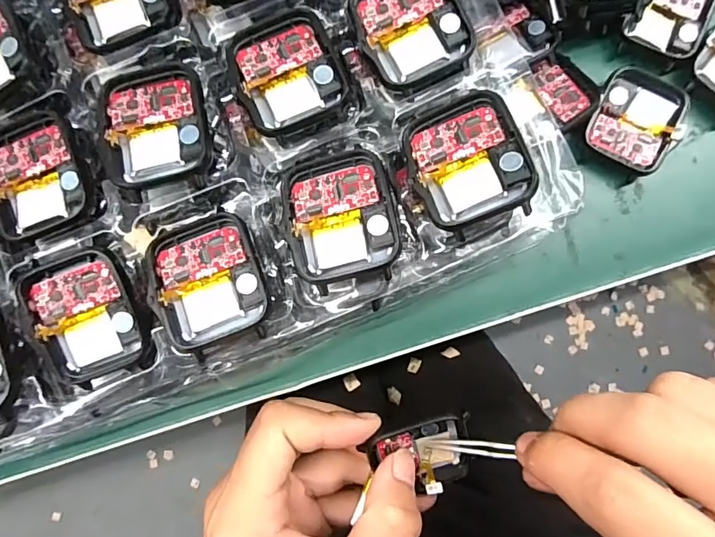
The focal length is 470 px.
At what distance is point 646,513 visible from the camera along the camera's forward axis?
12.8cm

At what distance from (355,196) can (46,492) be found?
1.039m

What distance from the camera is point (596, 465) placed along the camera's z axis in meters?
0.142

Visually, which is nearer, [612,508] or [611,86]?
[612,508]

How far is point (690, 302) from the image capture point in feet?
3.018

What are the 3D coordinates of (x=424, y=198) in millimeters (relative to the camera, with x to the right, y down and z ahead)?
(23, -24, 164)

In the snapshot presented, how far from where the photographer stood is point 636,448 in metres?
0.138

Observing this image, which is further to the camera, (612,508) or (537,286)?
(537,286)

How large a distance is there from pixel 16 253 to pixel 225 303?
0.081 m

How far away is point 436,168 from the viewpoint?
0.164m

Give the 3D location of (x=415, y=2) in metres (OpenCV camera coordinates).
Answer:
(0.021, -0.098, 0.173)

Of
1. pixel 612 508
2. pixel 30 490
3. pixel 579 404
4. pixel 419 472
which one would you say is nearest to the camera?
pixel 612 508

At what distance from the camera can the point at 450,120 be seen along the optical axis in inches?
6.51

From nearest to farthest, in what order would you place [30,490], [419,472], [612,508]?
[612,508]
[419,472]
[30,490]

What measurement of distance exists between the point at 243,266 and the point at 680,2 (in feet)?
0.753

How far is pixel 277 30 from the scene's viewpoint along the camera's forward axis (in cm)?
17.5

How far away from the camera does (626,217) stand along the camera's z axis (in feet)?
0.717

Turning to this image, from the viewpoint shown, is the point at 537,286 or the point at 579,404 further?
the point at 537,286

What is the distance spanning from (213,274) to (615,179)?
0.184 metres

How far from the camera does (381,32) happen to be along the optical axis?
17.3cm

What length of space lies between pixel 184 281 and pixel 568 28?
20.1cm

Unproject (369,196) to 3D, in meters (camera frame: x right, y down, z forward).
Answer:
(0.004, -0.025, 0.164)

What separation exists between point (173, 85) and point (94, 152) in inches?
1.46
